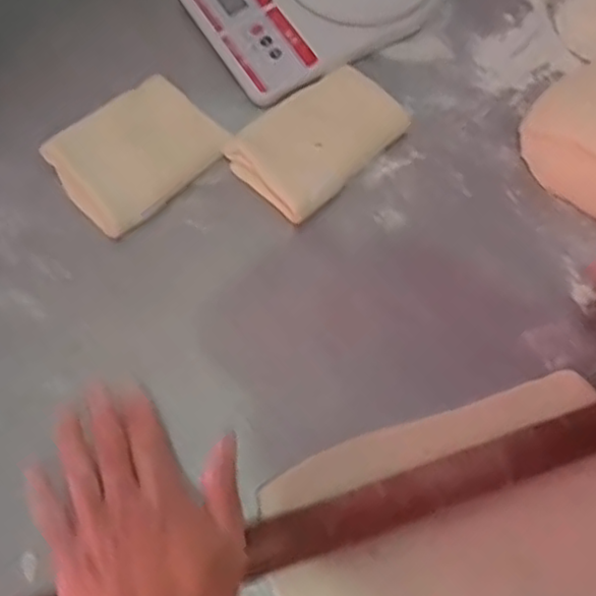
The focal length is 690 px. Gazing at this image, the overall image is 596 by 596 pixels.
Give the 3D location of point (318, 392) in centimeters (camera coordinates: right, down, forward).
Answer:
(1.4, 6.4, 47.5)

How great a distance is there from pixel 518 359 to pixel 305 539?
0.196 m

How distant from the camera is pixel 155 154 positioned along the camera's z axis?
516 mm

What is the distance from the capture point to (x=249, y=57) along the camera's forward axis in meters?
0.571

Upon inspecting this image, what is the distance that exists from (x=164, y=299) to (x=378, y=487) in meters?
0.197

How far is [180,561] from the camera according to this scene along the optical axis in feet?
1.199

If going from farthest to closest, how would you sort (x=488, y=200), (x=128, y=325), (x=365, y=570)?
(x=488, y=200), (x=128, y=325), (x=365, y=570)

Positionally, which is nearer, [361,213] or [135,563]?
[135,563]

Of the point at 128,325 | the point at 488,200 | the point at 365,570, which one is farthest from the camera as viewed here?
the point at 488,200

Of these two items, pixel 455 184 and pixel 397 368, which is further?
pixel 455 184

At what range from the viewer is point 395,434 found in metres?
0.438

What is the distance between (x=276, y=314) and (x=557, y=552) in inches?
9.42

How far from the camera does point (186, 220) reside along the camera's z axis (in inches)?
20.45

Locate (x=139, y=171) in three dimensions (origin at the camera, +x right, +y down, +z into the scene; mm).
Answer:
(-116, -93, 511)

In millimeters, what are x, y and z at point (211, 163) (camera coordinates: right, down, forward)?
(-67, -104, 533)

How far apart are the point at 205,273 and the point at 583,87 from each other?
1.137 ft

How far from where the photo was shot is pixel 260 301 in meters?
0.499

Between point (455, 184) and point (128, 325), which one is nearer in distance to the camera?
point (128, 325)

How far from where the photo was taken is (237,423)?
46.1cm

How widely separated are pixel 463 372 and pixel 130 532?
9.56 inches

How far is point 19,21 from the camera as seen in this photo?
61.8 cm

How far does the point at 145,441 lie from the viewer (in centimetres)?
40.9

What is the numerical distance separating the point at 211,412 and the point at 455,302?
193 mm
